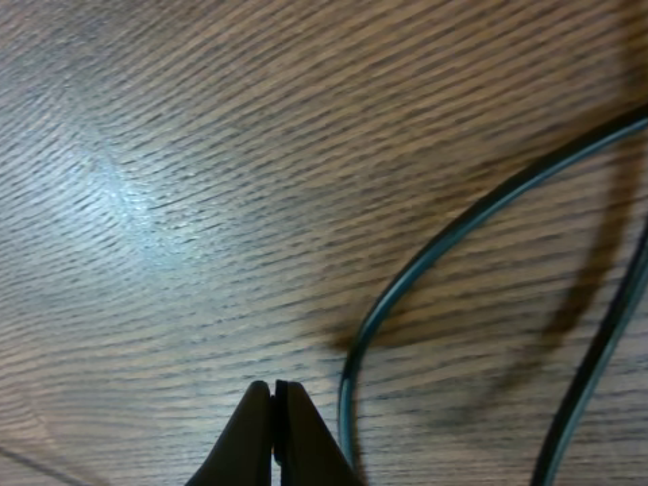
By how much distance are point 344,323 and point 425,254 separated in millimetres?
25

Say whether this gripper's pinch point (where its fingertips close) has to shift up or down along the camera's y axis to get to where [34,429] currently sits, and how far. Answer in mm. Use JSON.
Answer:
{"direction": "down", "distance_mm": 33}

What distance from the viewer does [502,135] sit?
85 mm

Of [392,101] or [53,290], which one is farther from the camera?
[53,290]

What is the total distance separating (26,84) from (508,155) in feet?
0.385

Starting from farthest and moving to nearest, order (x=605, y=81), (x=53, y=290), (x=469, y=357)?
1. (x=53, y=290)
2. (x=469, y=357)
3. (x=605, y=81)

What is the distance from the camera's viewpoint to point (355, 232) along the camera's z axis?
0.097 meters

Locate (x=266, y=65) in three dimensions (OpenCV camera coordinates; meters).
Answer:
(-0.012, -0.037, 0.091)

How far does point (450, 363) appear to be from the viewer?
10.1 centimetres

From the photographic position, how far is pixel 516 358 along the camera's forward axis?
0.317 ft

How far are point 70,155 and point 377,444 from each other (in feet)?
0.359

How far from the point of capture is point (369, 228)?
0.316 ft

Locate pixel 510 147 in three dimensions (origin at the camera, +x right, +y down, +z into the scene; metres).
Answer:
(0.035, -0.018, 0.085)

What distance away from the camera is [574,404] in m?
0.095

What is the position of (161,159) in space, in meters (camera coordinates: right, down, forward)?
(-0.040, -0.020, 0.104)

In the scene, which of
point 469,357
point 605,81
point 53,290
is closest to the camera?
point 605,81

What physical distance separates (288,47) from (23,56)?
72 mm

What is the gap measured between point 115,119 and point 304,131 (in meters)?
0.049

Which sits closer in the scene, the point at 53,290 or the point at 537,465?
the point at 537,465

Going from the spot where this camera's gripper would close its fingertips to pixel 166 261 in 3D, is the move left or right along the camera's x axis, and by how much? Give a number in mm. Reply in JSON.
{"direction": "left", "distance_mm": 31}

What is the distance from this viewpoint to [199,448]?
0.422 feet

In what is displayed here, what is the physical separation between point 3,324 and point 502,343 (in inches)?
5.92

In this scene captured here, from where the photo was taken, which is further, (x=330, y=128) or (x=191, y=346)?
(x=191, y=346)

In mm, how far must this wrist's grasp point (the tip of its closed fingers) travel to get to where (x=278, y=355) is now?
18

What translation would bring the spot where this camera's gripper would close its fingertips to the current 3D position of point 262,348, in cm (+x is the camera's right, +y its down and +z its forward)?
(-0.6, -0.7, 1.8)

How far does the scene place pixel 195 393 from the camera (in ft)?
0.402

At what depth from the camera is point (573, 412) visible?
9.6 cm
